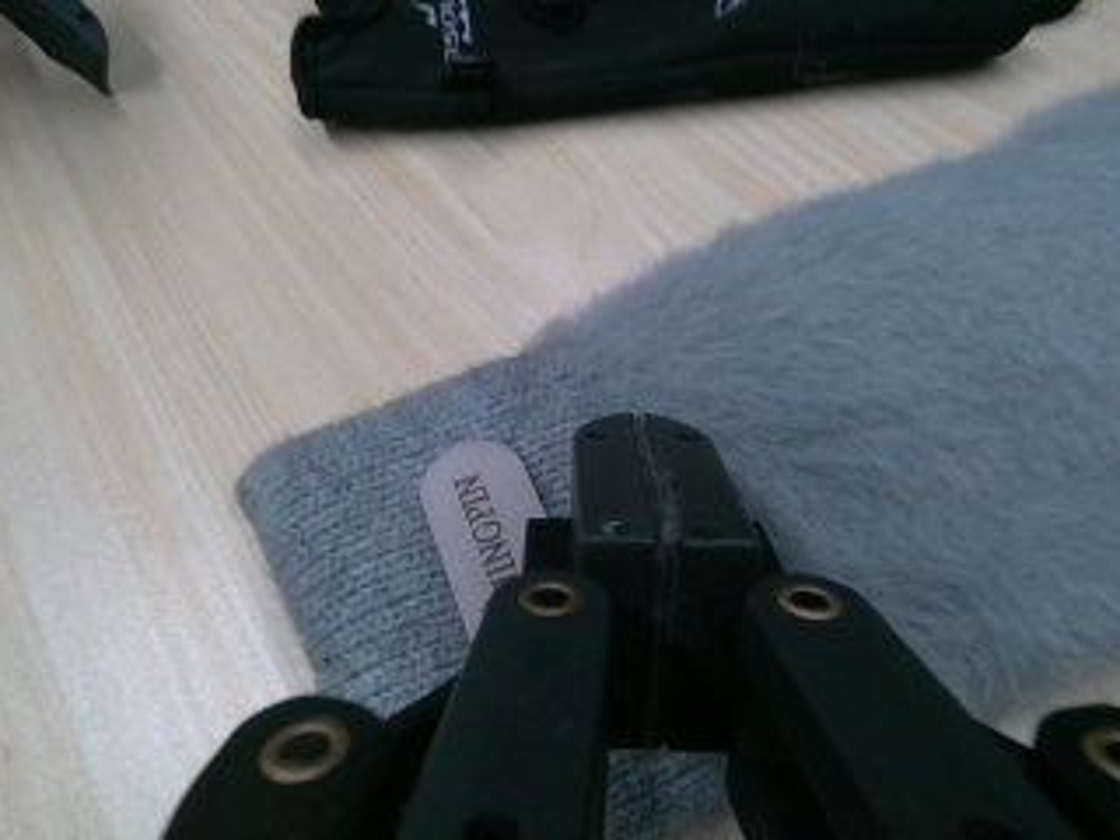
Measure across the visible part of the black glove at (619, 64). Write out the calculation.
Actual size ≈ 18.0 cm
Endpoints: (292, 64), (978, 64)
Apparent size = 978 − 292 = 686 px
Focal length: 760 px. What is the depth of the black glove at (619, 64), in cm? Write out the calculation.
Distance from the camera = focal length × actual size ÷ apparent size = 760 × 18.0 ÷ 686 = 19.9 cm
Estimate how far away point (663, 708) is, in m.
0.078
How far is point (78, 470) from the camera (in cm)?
16.3
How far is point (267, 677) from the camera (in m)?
0.137
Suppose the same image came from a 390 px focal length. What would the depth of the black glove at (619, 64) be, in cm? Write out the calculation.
Distance from the camera = focal length × actual size ÷ apparent size = 390 × 18.0 ÷ 686 = 10.2 cm
